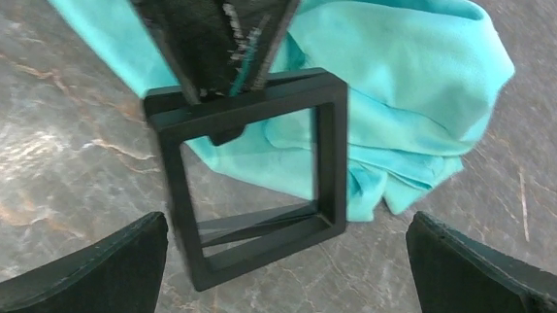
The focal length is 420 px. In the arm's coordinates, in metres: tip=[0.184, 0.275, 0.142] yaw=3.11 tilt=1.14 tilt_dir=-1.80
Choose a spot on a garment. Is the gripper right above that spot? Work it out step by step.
Garment: pixel (406, 40)
Spot straight below the gripper: (260, 226)
Gap right in the image: about 0.088 m
Gap up in the image: about 0.109 m
Image right, in the arm's axes = (cos(yaw), sin(yaw)) = (cos(3.11), sin(3.11)) = (-1.000, 0.032)
Image up, in the arm's axes = (-sin(yaw), cos(yaw)) = (-0.032, -1.000)
Move = gap right * image right + gap up * image up = 0.088 * (-1.000, 0.032) + 0.109 * (-0.032, -1.000) = (-0.091, -0.106) m
Goal = tip + move = (0.184, 0.275) + (-0.091, -0.106) = (0.093, 0.169) m
Distance to move = sqrt((-0.091)^2 + (-0.106)^2) = 0.140 m
Lined up (within 0.02 m)? 0.140 >= 0.02, so no
